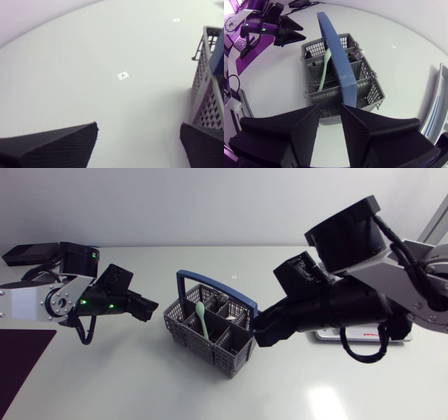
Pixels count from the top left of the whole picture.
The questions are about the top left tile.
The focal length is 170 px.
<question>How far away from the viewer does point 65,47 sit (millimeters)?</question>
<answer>398 millimeters.</answer>
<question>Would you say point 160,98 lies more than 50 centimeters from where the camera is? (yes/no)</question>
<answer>No.</answer>
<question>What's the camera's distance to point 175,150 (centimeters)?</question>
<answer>20 centimeters.</answer>
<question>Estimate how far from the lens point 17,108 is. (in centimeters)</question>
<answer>30 centimeters.</answer>
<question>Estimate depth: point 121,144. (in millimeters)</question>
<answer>223 millimeters.</answer>
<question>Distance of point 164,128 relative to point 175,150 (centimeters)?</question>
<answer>4 centimeters.</answer>
